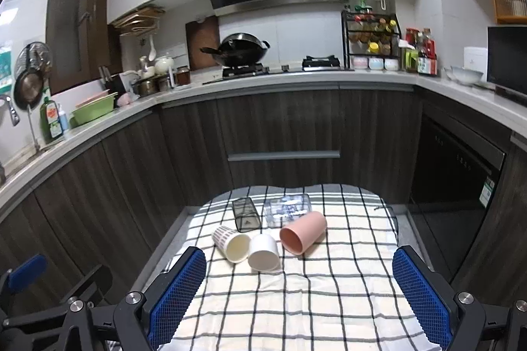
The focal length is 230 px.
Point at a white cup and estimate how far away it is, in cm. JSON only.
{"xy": [262, 257], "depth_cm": 47.4}
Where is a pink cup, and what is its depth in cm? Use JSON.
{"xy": [300, 234], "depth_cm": 50.4}
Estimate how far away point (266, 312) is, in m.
0.400
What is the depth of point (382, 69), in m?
1.150
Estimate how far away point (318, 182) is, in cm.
124.7
